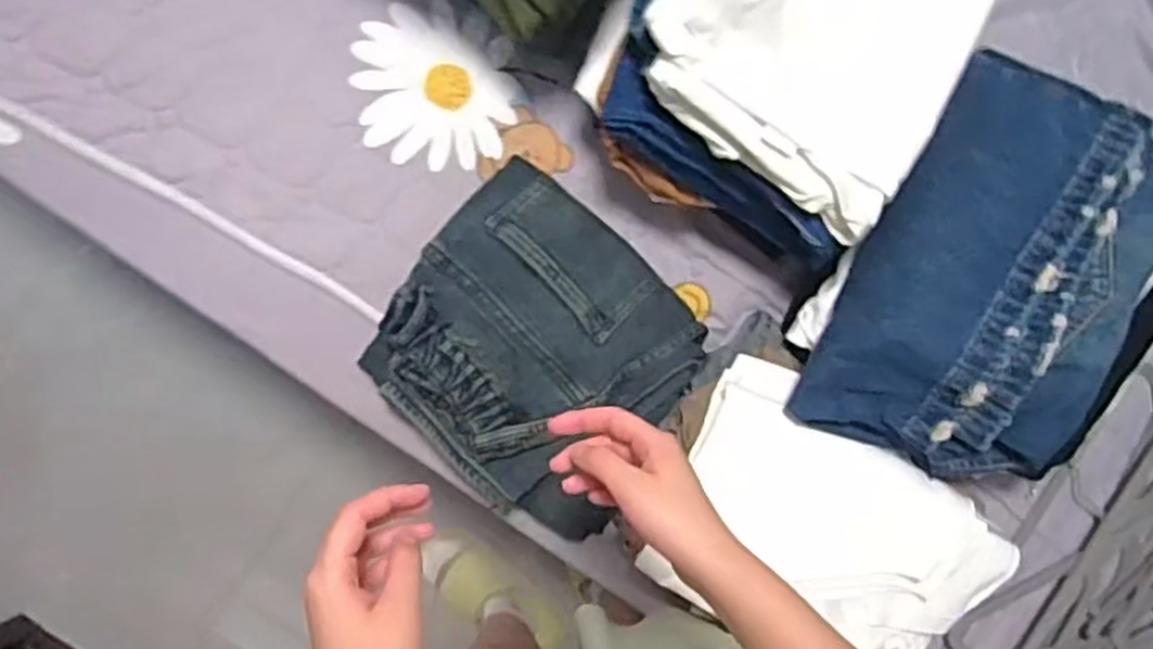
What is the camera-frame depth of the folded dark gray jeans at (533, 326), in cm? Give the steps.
Opposite edges: (434, 234), (661, 423)
True size across the line of sight ≈ 27.4 cm
Apparent size = √((661 − 434)² + (423 − 234)²) = 295 px
Focal length ≈ 860 px
Depth = focal length × true size / apparent size = 860 × 27.4 / 295 = 79.9 cm
